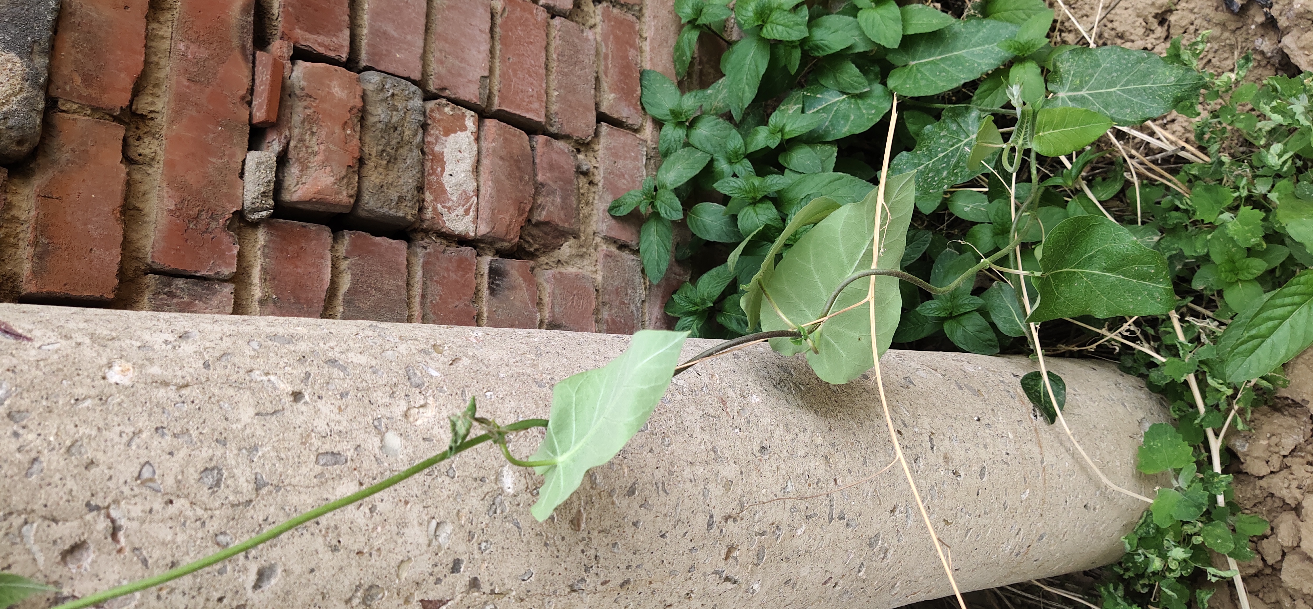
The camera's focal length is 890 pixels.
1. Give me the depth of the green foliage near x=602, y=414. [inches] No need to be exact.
15 inches
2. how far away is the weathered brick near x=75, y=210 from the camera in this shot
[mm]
528 millimetres
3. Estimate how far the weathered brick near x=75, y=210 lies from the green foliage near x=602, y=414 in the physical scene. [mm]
365 millimetres
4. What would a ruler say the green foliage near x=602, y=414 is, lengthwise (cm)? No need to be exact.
10 centimetres
